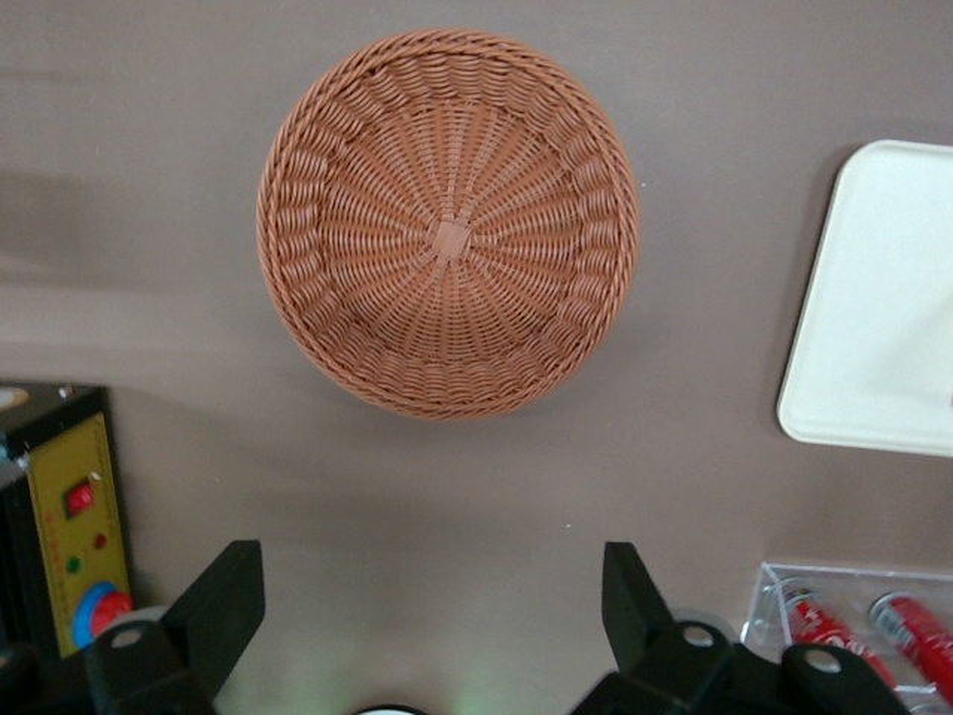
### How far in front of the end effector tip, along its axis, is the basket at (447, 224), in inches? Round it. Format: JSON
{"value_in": 13}

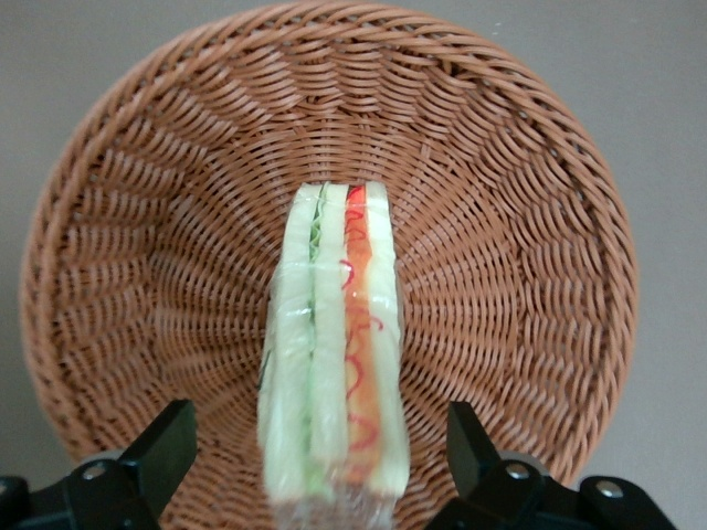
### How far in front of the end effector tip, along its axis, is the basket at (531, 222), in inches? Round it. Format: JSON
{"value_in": 3}

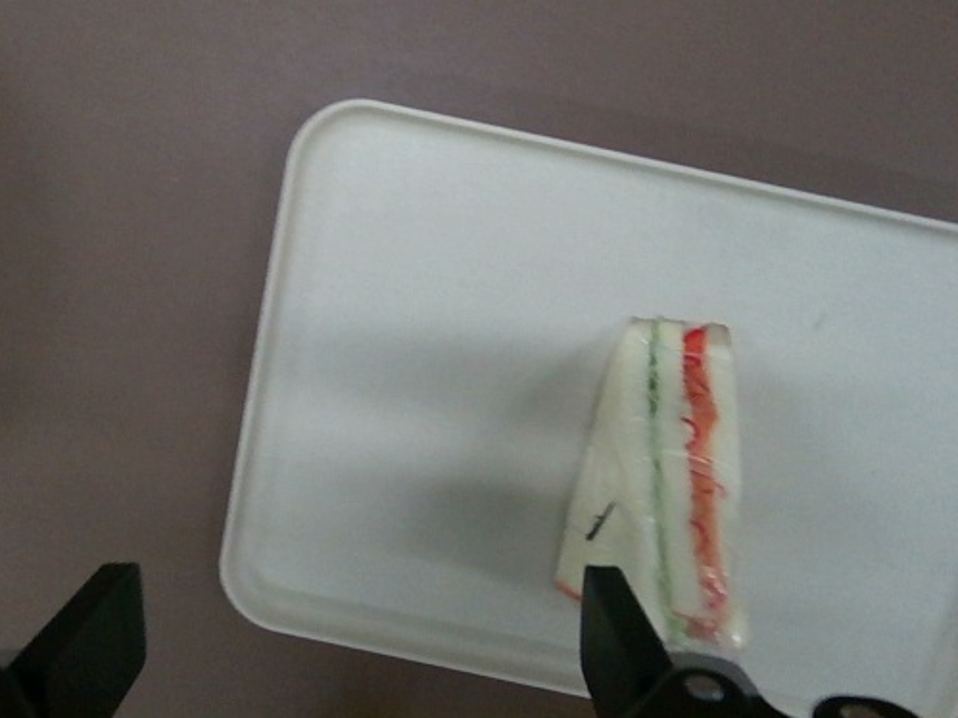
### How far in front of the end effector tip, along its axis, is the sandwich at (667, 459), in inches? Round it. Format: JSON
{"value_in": 5}

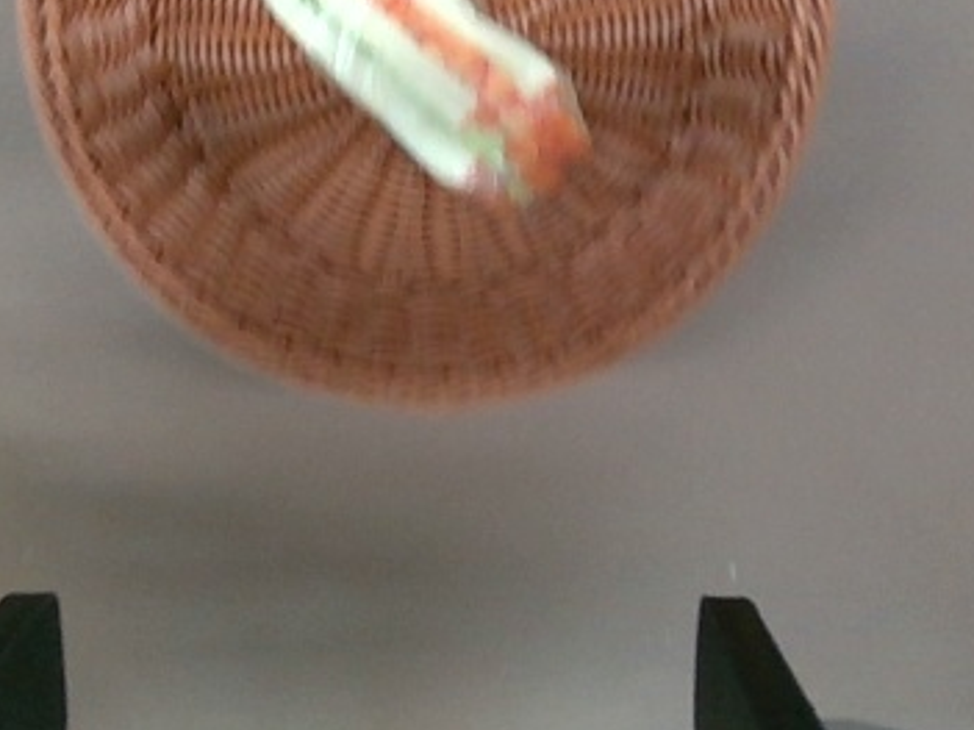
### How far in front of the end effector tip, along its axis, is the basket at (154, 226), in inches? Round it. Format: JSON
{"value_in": 11}

